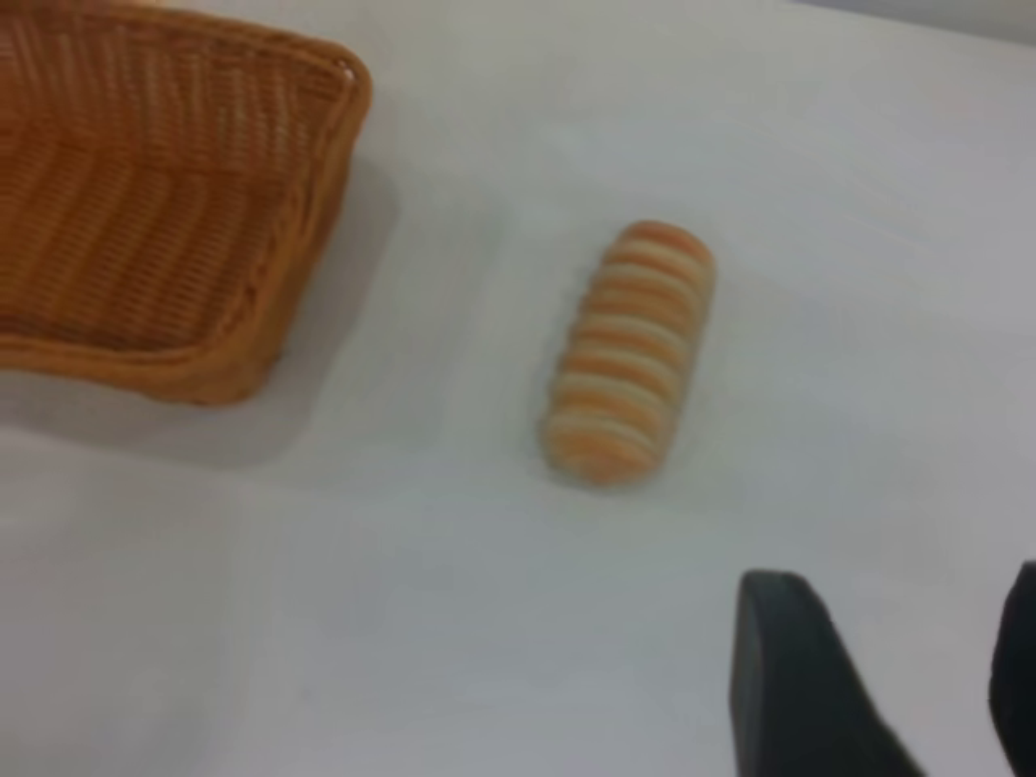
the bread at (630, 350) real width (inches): 2.4
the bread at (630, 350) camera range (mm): 468
